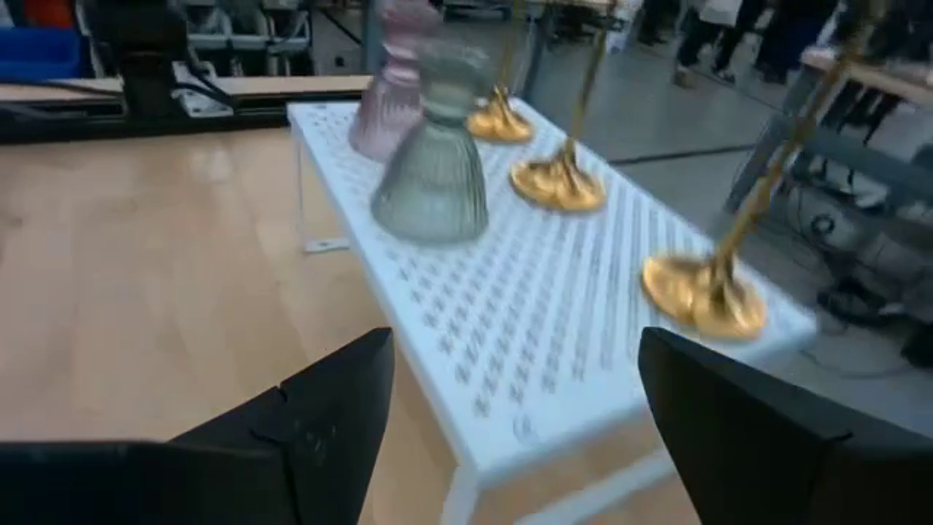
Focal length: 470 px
Query: Distance from the jaw tips to the gold holder at (691, 285) along the approach axis (cm)? Answer in a sentence.
Result: To be level with the gold holder at (691, 285), the gripper must still advance 12.9 centimetres.
Query: The shiny brass candlestick at (497, 124): how far in front of the fingers, along the direction the hand points (cm)? Answer in a sentence.
Result: Counting only the direction the gripper points, the shiny brass candlestick at (497, 124) is ahead of the jaw tips by 29.5 centimetres.
Query: Please report the left/right offset of the gold holder at (691, 285) from the gripper. (in cm) Answer in a sentence.
Result: The sideways correction needed to align the end effector with the gold holder at (691, 285) is 10.5 centimetres right.
Query: Is the closest approach of the TCP's axis to the shiny brass candlestick at (497, 124) within 2 centimetres?
Result: no
